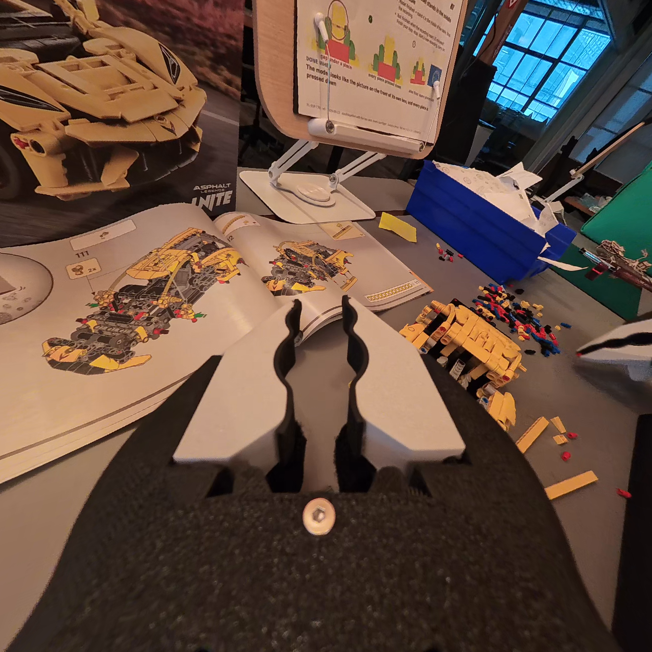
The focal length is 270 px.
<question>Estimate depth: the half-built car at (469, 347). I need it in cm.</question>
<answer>Estimated at 23.7 centimetres.</answer>
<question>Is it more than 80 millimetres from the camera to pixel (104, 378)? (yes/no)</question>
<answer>yes</answer>
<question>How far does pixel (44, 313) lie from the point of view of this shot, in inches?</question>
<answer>7.9 inches, roughly.</answer>
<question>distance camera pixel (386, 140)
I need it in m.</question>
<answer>Pixel (386, 140) sits about 0.375 metres away.</answer>
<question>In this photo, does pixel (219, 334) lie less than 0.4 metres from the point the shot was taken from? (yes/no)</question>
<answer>yes</answer>
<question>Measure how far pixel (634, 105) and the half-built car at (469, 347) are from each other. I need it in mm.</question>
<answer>7907 millimetres or so.</answer>
